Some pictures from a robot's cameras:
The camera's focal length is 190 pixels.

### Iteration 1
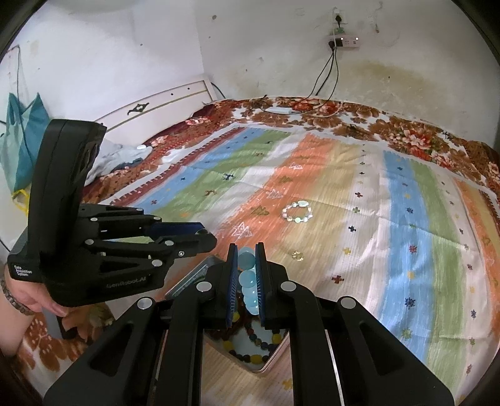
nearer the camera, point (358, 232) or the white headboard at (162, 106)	point (358, 232)

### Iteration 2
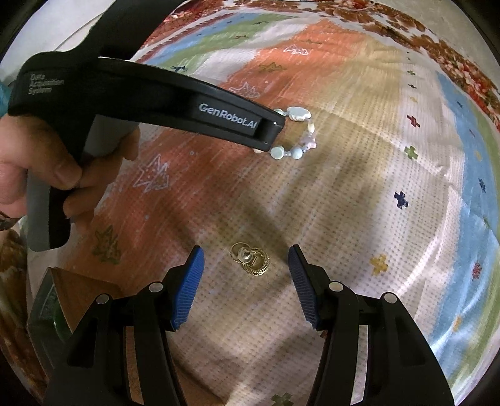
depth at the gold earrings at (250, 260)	12.2 cm
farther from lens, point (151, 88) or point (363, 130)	point (363, 130)
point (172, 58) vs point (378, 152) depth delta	13.2 cm
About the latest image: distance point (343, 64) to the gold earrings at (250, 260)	28.8 cm
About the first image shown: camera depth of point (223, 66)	108.5 cm

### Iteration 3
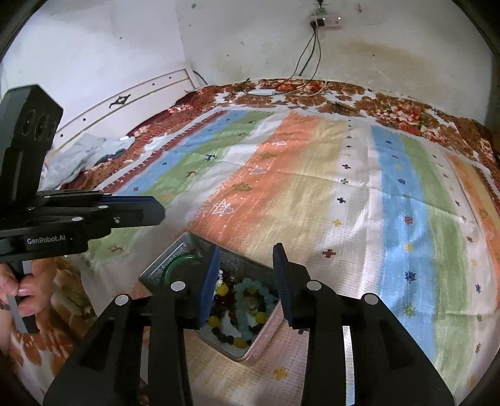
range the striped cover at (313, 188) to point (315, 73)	88.0 cm
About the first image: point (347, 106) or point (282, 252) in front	point (282, 252)
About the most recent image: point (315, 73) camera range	83.7 cm
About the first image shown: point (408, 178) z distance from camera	43.5 cm
